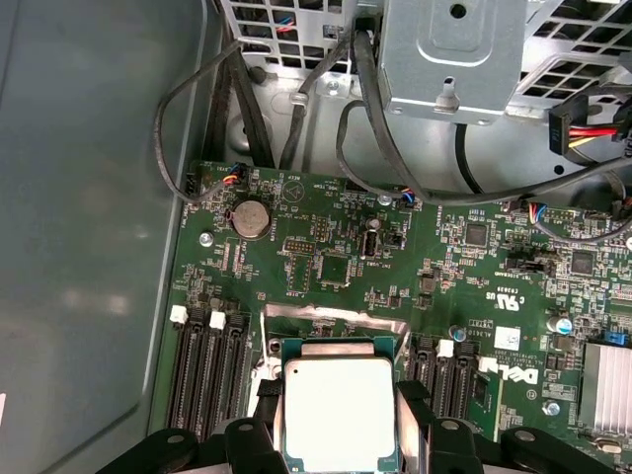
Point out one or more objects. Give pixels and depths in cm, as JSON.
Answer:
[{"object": "cpu", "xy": [339, 395], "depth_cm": 14.8}]

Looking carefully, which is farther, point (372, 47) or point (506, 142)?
point (506, 142)

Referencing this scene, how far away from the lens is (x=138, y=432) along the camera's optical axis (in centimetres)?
20.3

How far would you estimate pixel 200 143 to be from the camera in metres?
0.23

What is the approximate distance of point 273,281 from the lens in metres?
0.21

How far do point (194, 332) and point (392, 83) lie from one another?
0.500 ft

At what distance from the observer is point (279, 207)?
21.7 centimetres

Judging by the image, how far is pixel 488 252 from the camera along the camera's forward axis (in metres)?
0.21

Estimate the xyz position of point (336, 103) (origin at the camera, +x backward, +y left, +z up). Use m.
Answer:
(-0.236, -0.012, 0.084)

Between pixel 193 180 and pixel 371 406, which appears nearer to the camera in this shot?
pixel 371 406

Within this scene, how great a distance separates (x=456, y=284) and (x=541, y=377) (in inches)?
2.60

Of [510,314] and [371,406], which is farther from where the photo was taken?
[510,314]

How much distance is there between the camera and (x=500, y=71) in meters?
0.14

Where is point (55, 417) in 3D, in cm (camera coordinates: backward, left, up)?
(-13.7, 9.2, -6.2)

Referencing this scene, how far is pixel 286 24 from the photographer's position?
0.616 feet

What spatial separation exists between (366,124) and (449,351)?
0.446 ft

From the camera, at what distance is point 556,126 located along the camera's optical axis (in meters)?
0.18

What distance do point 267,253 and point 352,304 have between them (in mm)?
54
